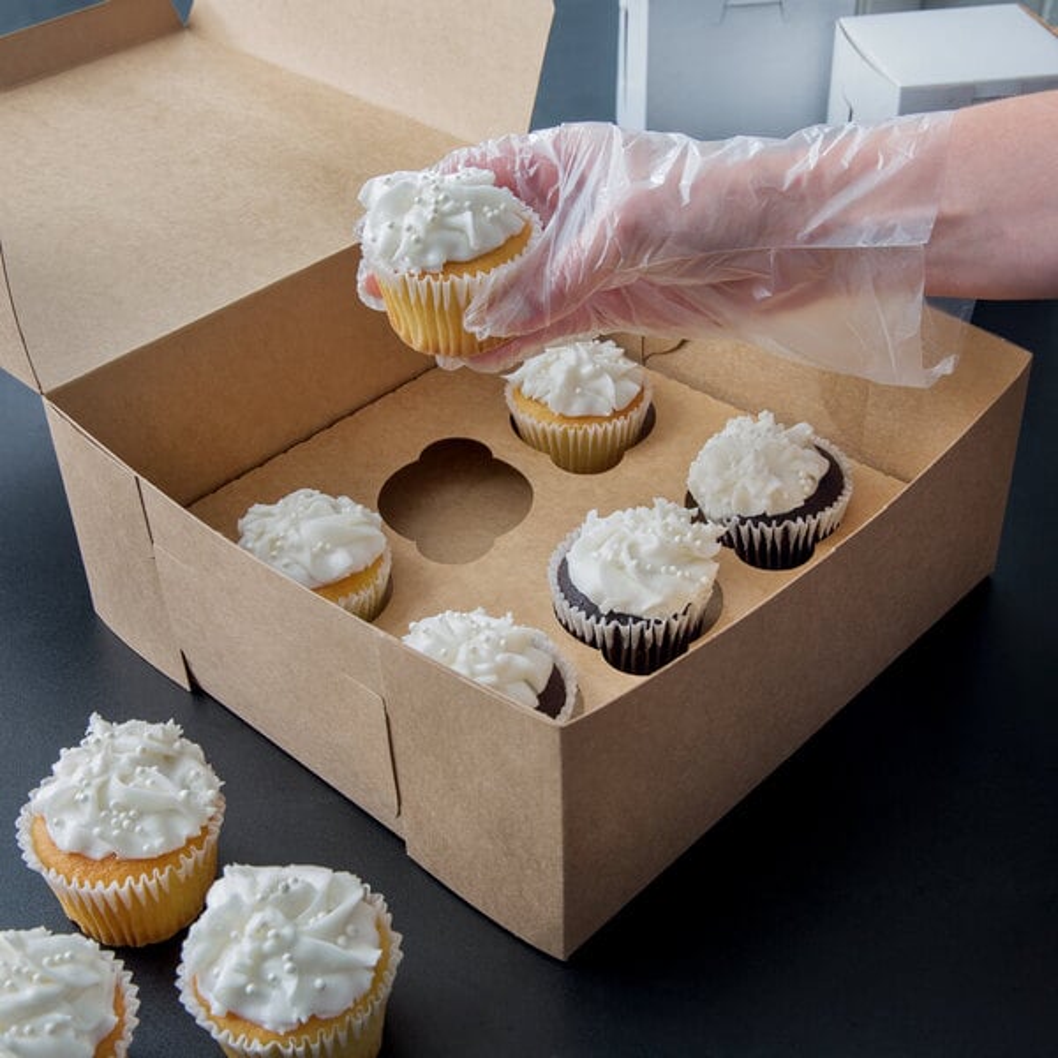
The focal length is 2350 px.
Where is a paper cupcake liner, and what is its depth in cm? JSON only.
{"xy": [332, 1032], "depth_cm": 76.1}
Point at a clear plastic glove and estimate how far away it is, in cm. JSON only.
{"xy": [723, 240], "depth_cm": 90.1}
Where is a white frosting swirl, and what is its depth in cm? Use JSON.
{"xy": [283, 944], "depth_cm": 76.5}
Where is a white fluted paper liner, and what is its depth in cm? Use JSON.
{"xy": [133, 894], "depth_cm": 81.5}
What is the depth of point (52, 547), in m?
1.01
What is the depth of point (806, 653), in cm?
84.8
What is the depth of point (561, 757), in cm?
75.3
